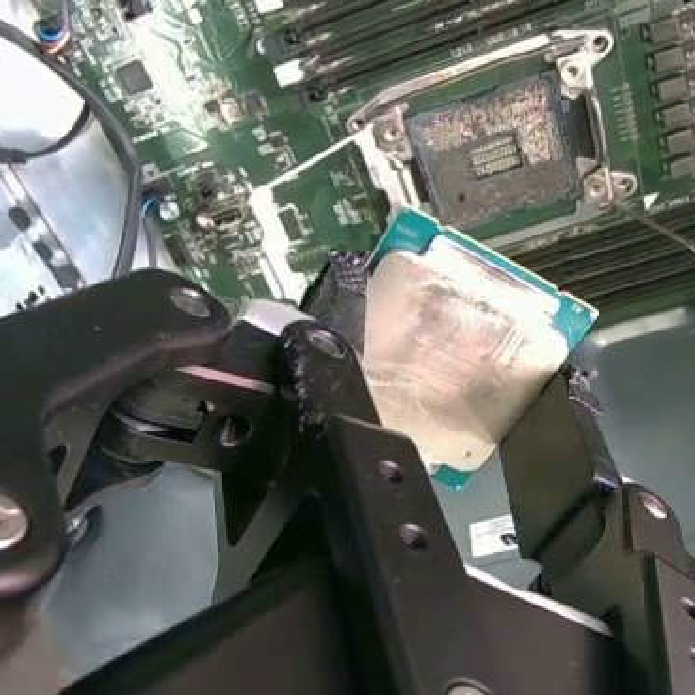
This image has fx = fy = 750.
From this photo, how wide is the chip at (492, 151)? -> I'd estimate 5.8 cm.
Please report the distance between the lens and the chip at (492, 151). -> It's 29.1 cm away.
